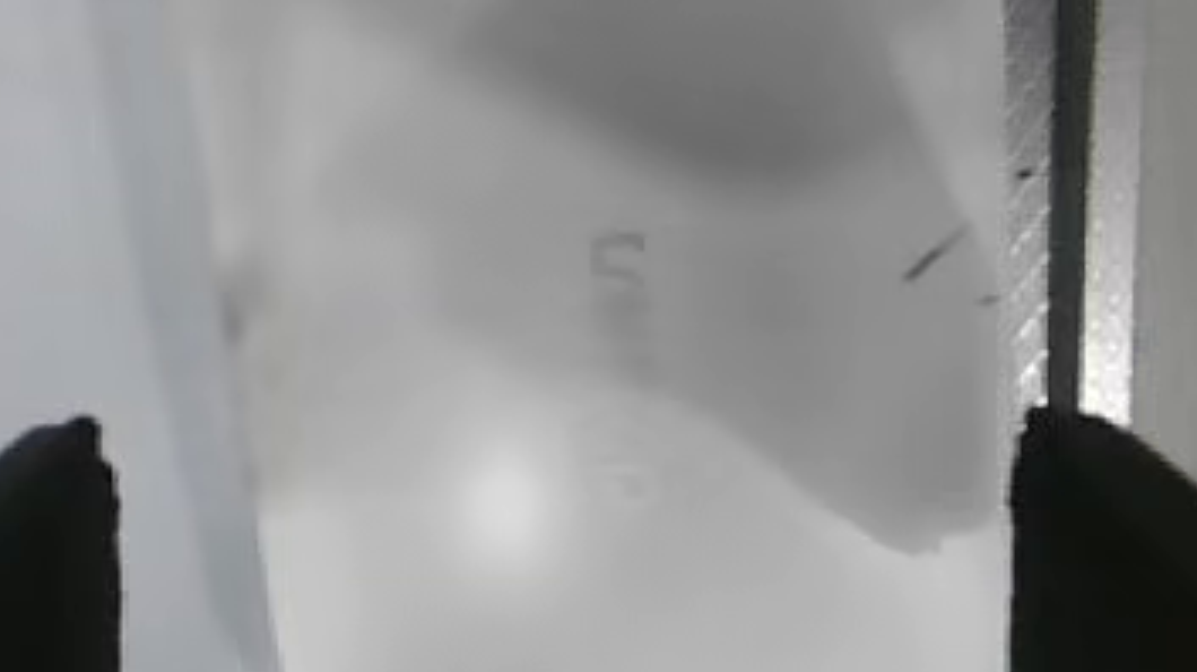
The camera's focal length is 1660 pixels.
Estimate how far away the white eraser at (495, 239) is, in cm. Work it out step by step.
Physical size ≈ 6.0 cm
Edge pixels: (217, 261), (1005, 200)
Size in the image = √((1005 − 217)² + (261 − 200)²) = 790 px
Distance from the camera = focal length × physical size / size in the image = 1660 × 6.0 / 790 = 12.6 cm
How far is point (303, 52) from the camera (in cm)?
12.4
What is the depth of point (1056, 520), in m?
0.108
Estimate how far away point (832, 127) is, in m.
0.124
